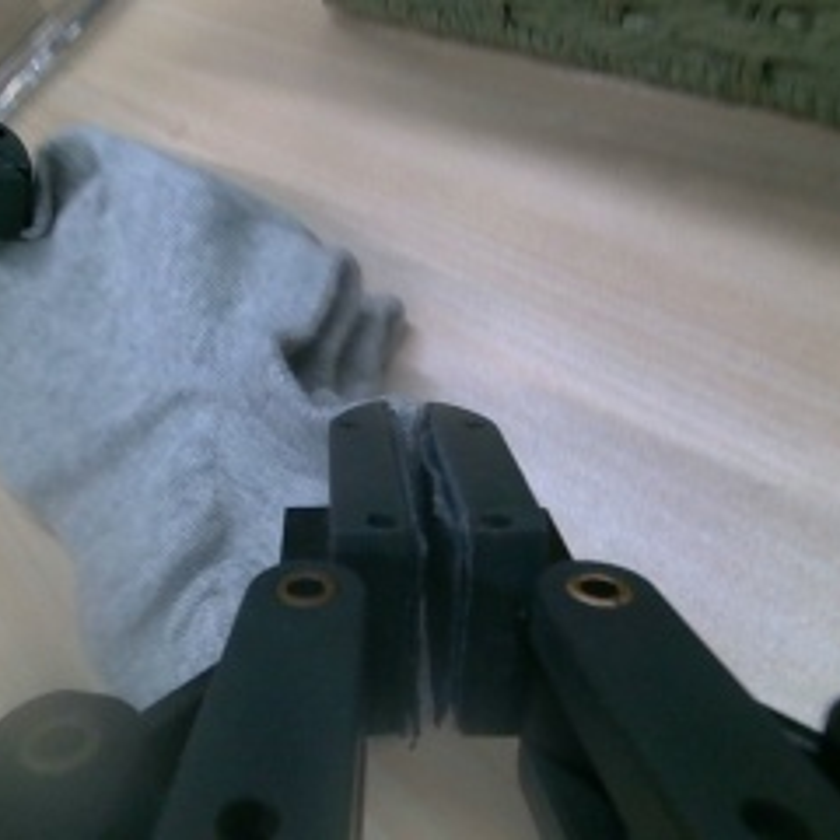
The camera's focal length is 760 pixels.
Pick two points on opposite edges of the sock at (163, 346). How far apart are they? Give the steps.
Real size ~ 8.2 cm
Endpoints: (43, 524), (263, 200)
Apparent size = sqrt((263 - 43)**2 + (524 - 200)**2) = 392 px
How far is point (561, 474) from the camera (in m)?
0.125
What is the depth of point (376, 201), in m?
0.168
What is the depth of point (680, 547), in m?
0.113
